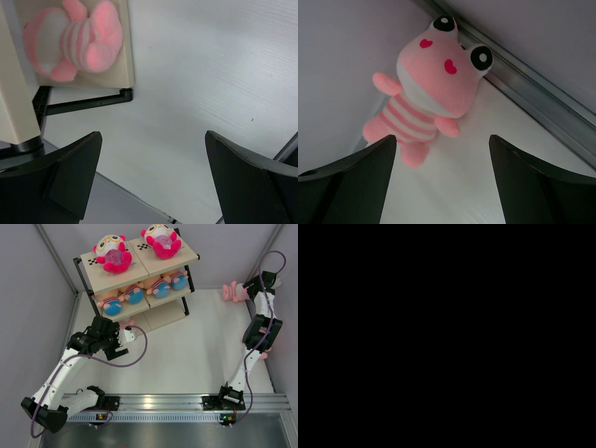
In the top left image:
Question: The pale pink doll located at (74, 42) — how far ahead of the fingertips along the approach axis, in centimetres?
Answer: Roughly 16.3 centimetres.

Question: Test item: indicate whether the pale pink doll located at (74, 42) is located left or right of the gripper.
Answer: Left, that's it.

